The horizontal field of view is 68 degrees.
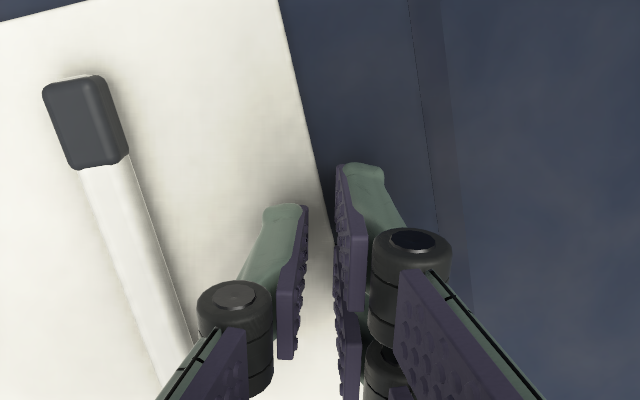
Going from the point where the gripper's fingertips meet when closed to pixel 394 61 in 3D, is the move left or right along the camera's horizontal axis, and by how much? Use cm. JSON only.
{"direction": "right", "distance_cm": 2.0}

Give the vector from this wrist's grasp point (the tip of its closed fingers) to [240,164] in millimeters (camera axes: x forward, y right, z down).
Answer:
(8, -23, -26)

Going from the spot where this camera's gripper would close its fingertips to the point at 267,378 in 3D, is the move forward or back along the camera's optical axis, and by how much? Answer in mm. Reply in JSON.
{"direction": "back", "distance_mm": 33}

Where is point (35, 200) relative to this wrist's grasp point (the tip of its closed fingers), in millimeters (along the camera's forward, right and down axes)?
(14, -87, -16)

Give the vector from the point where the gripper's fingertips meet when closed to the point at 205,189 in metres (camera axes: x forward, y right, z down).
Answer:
(0.011, -0.034, -0.019)

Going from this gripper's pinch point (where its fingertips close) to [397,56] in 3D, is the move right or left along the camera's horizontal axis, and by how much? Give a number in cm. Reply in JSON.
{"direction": "right", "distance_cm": 2.1}

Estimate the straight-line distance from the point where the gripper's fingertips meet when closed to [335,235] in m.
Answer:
0.020

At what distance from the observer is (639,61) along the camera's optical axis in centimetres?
12.7

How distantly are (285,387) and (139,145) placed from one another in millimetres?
98

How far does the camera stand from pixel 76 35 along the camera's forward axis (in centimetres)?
12.5

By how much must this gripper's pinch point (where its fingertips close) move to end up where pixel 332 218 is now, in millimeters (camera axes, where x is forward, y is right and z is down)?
(17, 4, -10)

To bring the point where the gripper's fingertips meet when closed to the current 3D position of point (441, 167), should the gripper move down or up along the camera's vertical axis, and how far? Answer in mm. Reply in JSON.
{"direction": "up", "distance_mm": 26}

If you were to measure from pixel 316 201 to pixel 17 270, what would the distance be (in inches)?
3.94

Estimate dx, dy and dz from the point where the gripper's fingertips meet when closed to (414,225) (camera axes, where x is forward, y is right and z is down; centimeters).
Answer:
(1.7, 2.9, -0.8)

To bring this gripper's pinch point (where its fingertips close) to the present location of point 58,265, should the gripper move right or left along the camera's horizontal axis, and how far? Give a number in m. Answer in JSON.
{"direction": "left", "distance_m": 0.084}

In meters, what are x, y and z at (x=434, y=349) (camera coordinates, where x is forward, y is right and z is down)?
(0.069, 0.017, 0.022)

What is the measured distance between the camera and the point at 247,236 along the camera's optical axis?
0.146 m

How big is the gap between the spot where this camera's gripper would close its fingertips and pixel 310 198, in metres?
0.020

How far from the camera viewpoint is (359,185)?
4.61 inches
